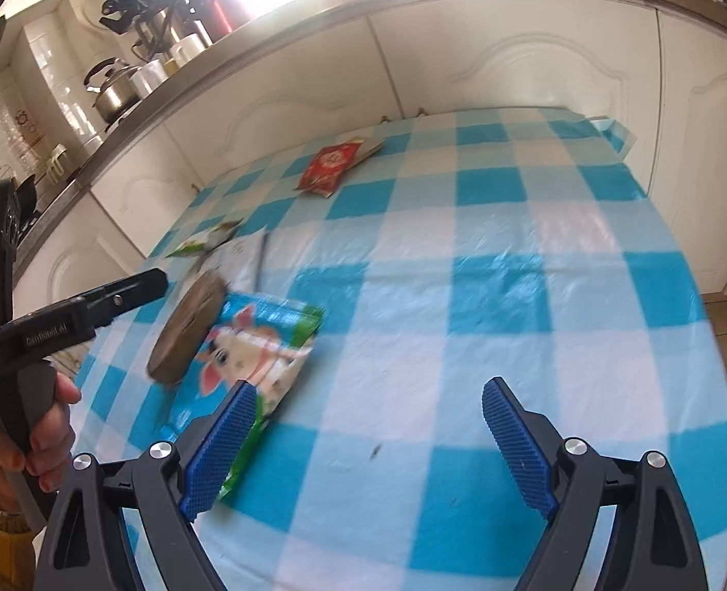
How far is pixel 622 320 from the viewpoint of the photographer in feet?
0.399

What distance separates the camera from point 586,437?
98mm

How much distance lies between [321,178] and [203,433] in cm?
27.2

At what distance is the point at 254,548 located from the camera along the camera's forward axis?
0.358 feet

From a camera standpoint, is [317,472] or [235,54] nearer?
[317,472]

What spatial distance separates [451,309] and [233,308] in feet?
0.437

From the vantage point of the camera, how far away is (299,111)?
40.4cm

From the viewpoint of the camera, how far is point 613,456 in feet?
0.285

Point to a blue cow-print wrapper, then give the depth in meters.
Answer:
(253,354), 0.168 meters

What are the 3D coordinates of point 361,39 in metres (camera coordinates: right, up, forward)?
(-0.005, 0.324, 0.304)

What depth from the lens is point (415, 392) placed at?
14.2 centimetres

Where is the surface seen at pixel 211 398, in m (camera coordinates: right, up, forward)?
(-0.089, -0.060, 0.162)

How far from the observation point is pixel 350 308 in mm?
191

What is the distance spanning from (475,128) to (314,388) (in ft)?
1.038

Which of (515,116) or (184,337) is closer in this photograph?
(184,337)

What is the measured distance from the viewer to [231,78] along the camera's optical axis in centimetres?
36.3

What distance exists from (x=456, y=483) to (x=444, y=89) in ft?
1.392

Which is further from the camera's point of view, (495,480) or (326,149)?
(326,149)
